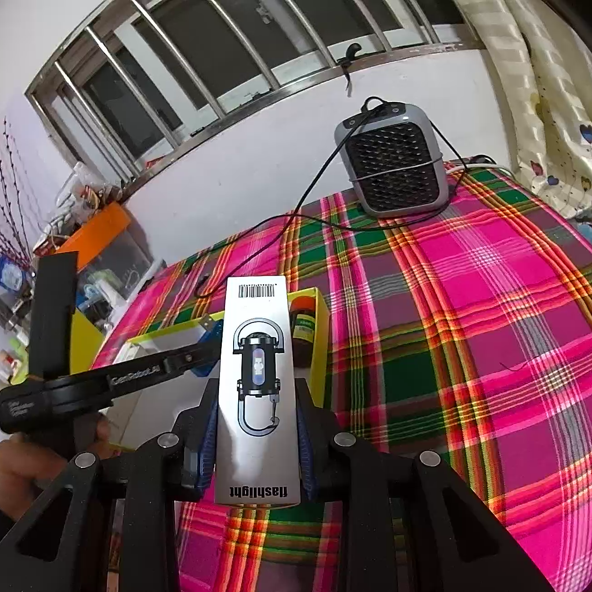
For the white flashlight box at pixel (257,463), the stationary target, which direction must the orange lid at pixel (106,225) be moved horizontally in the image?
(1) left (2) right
2
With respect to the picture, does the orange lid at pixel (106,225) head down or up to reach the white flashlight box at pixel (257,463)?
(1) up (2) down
2
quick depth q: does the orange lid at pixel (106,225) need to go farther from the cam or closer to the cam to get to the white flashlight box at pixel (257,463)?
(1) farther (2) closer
2
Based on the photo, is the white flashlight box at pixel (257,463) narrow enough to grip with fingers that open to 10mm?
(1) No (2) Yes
1
